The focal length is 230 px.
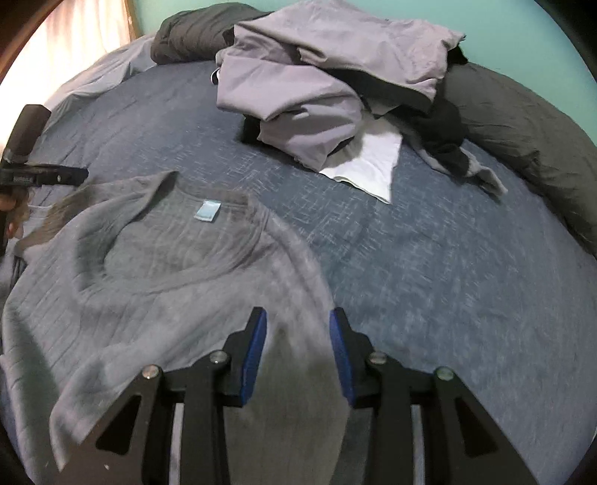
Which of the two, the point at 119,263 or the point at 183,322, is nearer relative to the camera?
the point at 183,322

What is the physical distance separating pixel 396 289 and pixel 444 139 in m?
0.267

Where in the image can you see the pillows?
(522,126)

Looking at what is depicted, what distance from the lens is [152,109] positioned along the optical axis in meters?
0.371

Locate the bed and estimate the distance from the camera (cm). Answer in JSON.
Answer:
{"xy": [447, 283], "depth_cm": 20.6}

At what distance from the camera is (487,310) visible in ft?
0.624

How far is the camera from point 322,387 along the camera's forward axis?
12.8 cm

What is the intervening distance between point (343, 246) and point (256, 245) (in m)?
0.087

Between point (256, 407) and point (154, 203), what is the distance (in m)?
0.233

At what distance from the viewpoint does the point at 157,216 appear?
8.65 inches

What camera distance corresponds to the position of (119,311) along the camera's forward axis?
0.493ft

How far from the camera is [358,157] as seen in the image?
0.930 feet

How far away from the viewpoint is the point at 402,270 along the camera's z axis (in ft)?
0.697

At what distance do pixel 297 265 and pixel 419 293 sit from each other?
0.126m

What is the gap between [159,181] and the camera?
228 millimetres

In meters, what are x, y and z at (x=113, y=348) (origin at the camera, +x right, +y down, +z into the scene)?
(-0.148, 0.074, 0.128)

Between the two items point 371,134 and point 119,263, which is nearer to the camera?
point 119,263

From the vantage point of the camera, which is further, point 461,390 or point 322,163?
point 322,163

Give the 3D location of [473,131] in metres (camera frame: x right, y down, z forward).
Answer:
(0.386, -0.276, 0.343)
